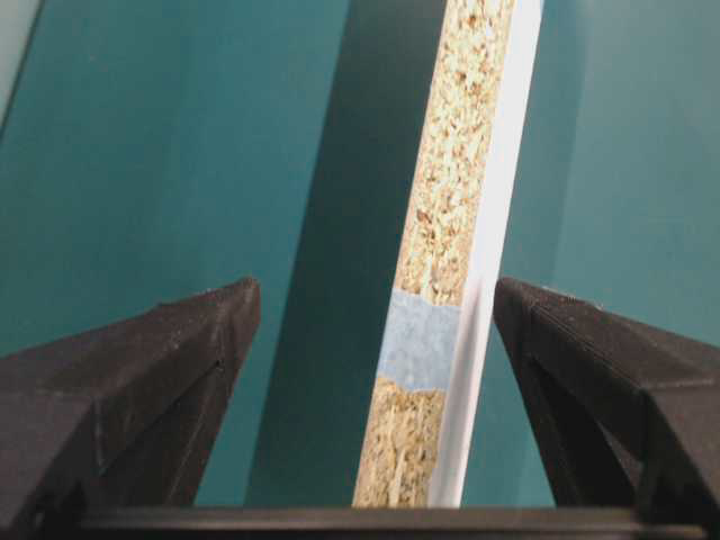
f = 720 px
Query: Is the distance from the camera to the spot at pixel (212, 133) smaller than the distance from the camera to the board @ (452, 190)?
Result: no
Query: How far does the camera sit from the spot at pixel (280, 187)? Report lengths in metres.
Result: 0.209
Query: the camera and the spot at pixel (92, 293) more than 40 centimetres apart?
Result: no
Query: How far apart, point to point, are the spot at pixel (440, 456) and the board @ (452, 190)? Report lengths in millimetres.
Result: 52
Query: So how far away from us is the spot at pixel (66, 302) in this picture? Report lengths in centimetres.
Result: 20.8
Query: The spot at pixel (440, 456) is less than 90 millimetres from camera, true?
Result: no
